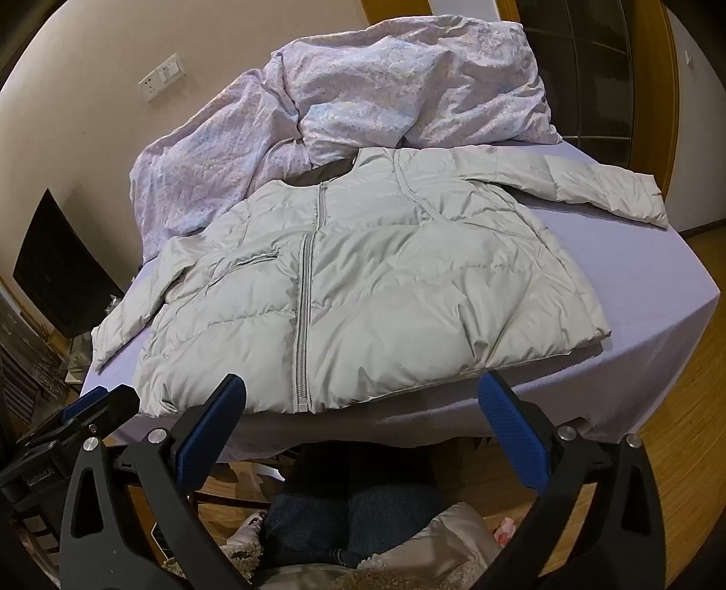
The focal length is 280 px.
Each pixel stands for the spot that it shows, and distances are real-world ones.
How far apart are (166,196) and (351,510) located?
0.83m

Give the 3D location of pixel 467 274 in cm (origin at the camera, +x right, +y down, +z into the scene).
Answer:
(9.2, -1.7, 23.2)

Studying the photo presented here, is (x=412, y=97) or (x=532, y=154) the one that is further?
(x=412, y=97)

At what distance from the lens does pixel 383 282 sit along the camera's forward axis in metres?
0.27

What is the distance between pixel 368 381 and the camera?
7.80 inches

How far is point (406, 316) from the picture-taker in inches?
8.42

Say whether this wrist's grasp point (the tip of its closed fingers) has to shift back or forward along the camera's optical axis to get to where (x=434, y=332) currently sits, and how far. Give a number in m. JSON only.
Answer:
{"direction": "forward", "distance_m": 0.065}

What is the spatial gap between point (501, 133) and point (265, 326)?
23.25 inches

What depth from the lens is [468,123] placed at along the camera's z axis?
0.48 m

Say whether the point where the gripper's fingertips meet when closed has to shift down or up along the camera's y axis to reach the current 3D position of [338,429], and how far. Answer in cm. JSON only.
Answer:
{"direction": "down", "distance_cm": 8.5}

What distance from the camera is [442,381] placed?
0.19 metres

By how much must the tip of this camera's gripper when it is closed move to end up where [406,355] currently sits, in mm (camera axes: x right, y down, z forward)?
(30, 7, 65)

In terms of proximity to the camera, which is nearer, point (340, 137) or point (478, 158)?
point (478, 158)

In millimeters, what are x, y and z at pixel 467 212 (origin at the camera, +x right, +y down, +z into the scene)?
(130, -102, 319)

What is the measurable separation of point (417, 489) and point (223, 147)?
2.565 feet

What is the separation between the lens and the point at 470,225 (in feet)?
0.94

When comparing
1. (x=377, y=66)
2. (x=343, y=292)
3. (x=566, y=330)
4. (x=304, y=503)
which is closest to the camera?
(x=566, y=330)

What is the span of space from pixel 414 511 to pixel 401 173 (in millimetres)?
527

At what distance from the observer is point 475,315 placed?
19.7cm

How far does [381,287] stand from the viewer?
10.35 inches

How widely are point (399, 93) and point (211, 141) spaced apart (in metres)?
0.45

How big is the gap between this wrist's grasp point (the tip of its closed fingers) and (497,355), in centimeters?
11.0

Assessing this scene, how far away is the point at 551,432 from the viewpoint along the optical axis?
62mm

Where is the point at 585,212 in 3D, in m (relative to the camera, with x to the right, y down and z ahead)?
(0.327, -0.120, 0.299)

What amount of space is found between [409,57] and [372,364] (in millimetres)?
593

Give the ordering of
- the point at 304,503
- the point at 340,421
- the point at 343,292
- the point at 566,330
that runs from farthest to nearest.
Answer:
1. the point at 304,503
2. the point at 343,292
3. the point at 340,421
4. the point at 566,330

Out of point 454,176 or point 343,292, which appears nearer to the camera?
point 343,292
